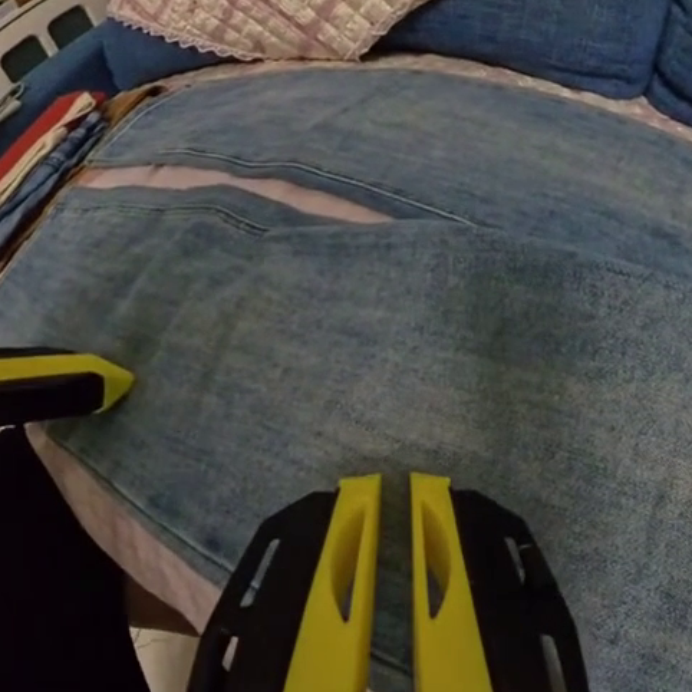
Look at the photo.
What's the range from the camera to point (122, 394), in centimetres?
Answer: 20.9 centimetres.
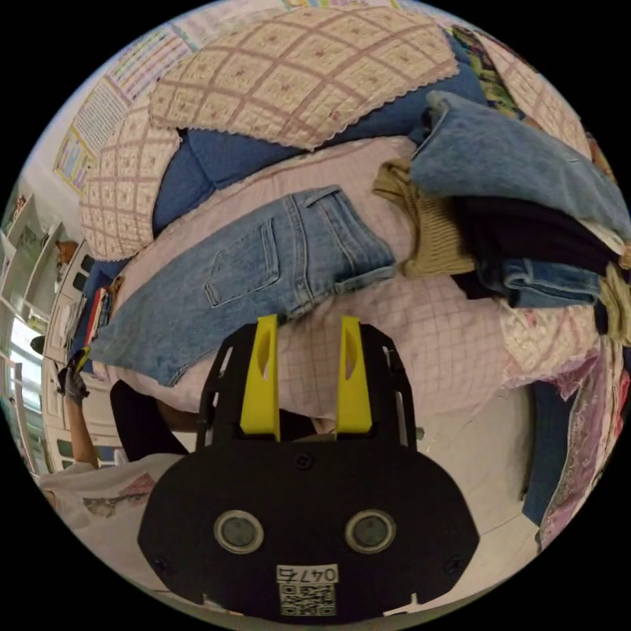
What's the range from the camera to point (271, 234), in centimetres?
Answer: 24.4 centimetres.
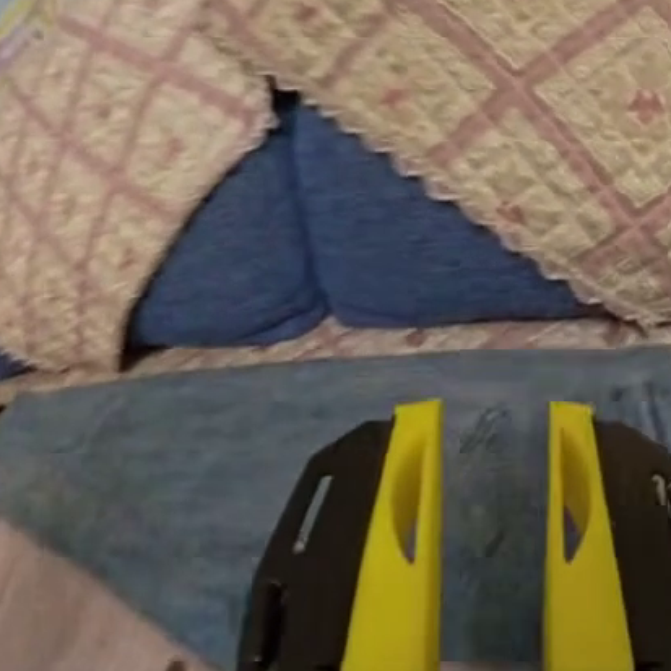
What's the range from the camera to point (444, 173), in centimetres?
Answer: 36.5 centimetres.
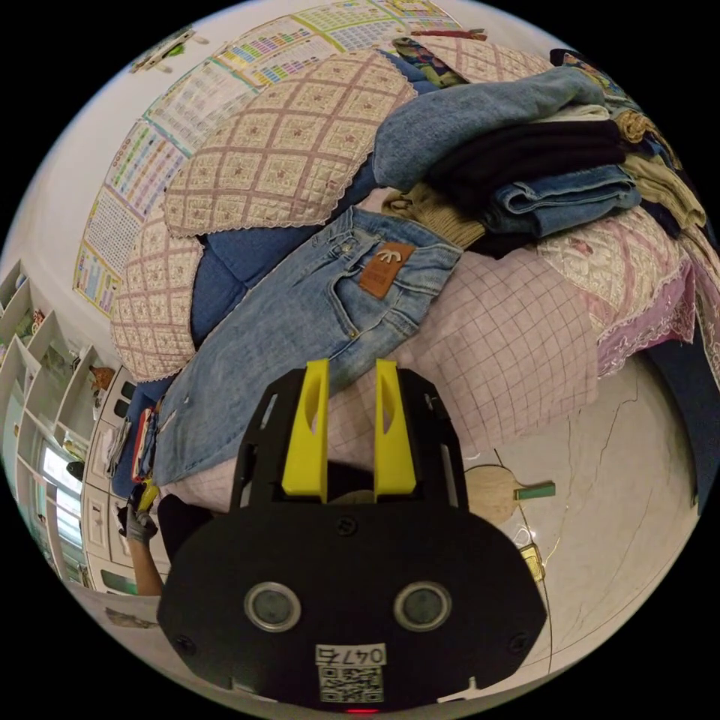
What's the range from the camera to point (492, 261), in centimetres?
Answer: 19.1 centimetres.
